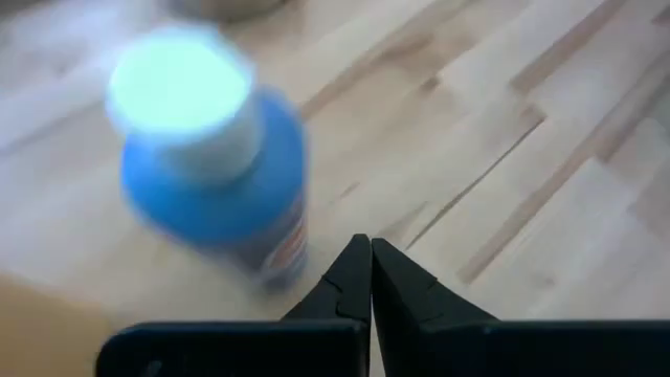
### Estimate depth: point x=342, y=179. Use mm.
I'd say 238mm.

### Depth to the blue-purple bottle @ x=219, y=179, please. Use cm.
About 7.8cm from the camera.

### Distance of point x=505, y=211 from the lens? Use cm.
24.0cm.

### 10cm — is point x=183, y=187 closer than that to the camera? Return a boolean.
True

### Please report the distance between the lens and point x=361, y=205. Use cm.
23.2cm from the camera.

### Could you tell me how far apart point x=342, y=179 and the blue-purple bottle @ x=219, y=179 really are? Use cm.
Roughly 16.4cm.

